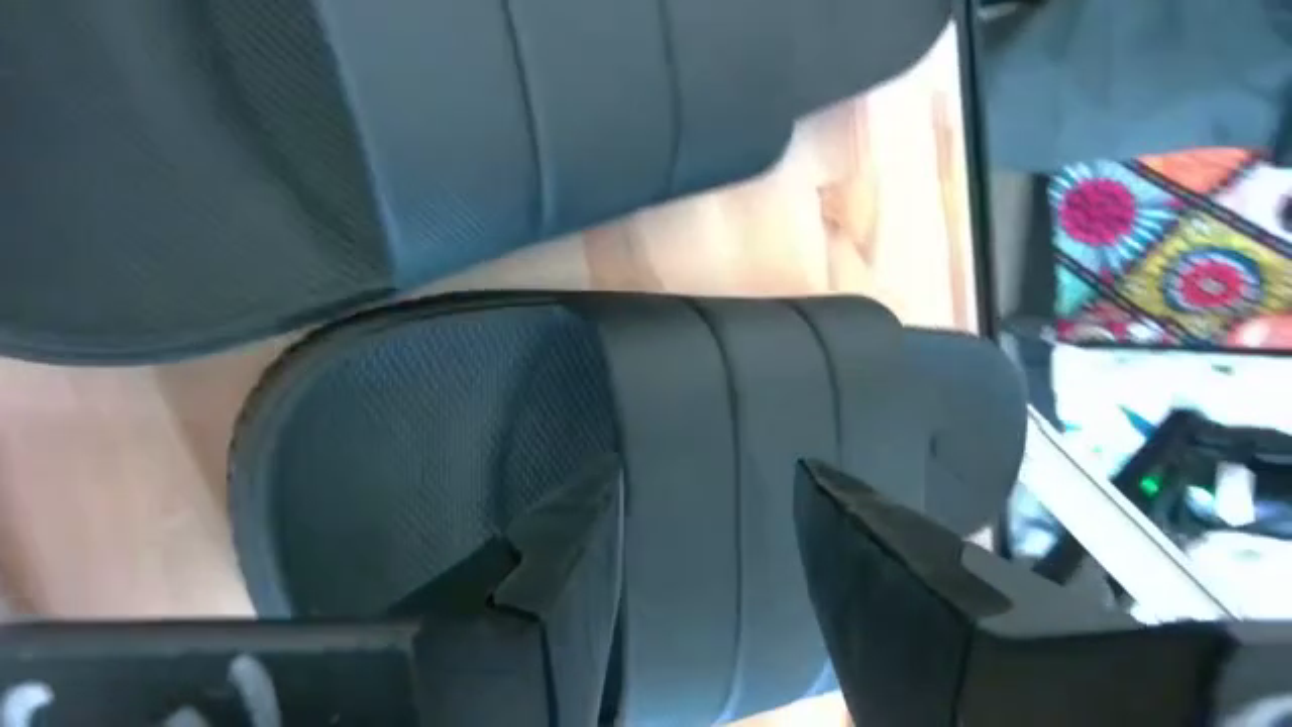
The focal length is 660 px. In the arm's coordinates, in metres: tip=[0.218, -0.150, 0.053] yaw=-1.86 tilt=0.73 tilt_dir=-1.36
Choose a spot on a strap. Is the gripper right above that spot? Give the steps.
Strap: at (667, 465)
Where the gripper would land: (669, 474)
Gap right in the image ~ 0.000 m
Gap up in the image ~ 0.001 m
Image right, in the arm's axes = (cos(yaw), sin(yaw)) = (cos(-1.86), sin(-1.86)) = (-0.285, -0.958)
Image up, in the arm's axes = (-sin(yaw), cos(yaw)) = (0.958, -0.285)
Move = gap right * image right + gap up * image up = 0.000 * (-0.285, -0.958) + 0.001 * (0.958, -0.285) = (0.001, 0.000) m
New position = tip + move = (0.218, -0.150) + (0.001, 0.000) = (0.219, -0.150) m
Length of the move = sqrt(0.001**2 + 0.000**2) = 0.001 m
Lined up (within 0.02 m)? 0.001 < 0.02, so yes
